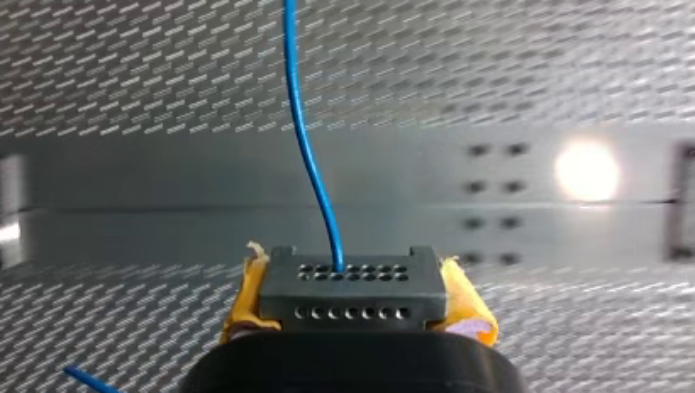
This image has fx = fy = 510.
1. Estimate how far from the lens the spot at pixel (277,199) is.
Its depth is about 441 millimetres.
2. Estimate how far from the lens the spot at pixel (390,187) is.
Its depth is about 433 millimetres.
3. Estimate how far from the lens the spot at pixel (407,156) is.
Its depth is about 429 millimetres.
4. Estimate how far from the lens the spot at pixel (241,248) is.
Its depth is about 448 millimetres.
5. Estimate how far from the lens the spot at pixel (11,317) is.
Its depth is about 470 millimetres.
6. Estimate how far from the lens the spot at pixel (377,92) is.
Its depth is about 426 millimetres.
